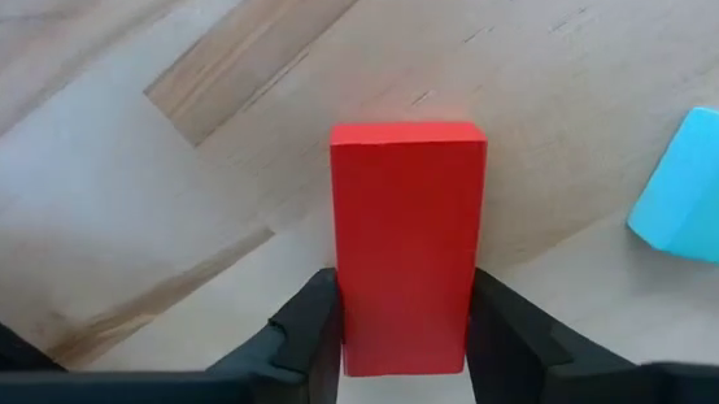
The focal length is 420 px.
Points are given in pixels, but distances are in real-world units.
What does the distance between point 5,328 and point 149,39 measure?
95 mm

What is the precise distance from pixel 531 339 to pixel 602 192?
0.050m

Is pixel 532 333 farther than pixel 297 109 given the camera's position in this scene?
No

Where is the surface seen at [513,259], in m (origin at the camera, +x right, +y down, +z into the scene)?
(0.040, 0.015, 0.108)

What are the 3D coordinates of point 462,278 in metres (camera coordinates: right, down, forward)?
(0.022, 0.016, 0.088)

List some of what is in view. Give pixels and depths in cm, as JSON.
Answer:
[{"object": "red block", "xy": [406, 242], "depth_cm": 8.5}, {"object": "teal block", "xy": [711, 190], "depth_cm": 8.6}]

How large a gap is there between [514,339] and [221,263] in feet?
0.241

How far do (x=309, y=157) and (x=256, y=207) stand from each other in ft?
0.060

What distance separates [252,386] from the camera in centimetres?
3.5

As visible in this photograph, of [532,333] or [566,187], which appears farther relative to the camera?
[566,187]

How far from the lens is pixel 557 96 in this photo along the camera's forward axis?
0.091 meters

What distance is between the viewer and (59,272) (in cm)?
11.0

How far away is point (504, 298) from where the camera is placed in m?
0.087

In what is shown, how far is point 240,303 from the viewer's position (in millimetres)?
114

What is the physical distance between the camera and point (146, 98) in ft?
0.301

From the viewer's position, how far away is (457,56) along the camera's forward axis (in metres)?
0.088

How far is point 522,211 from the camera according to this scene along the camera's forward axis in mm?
102
